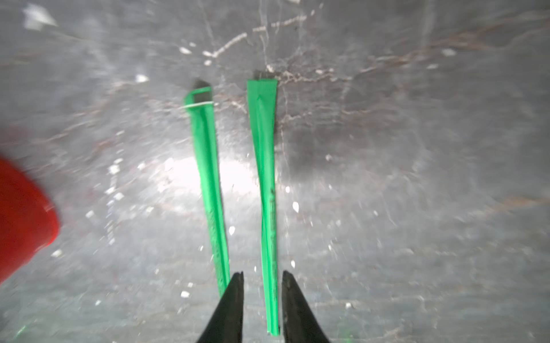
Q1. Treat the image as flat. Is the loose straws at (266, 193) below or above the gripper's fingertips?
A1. Above.

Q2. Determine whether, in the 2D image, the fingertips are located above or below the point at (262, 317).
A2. Above.

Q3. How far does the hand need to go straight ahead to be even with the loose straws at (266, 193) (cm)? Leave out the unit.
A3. 4.3

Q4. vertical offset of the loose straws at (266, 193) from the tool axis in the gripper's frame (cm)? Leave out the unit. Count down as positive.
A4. -2.0

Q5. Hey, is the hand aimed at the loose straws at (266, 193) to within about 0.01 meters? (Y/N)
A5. N.

